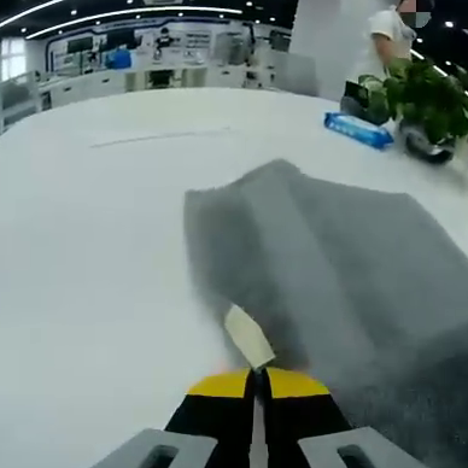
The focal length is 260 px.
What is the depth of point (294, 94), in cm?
93.4
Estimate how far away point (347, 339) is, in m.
0.145
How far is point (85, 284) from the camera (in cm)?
16.1
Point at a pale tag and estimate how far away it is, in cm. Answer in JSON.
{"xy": [249, 337], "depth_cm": 13.7}
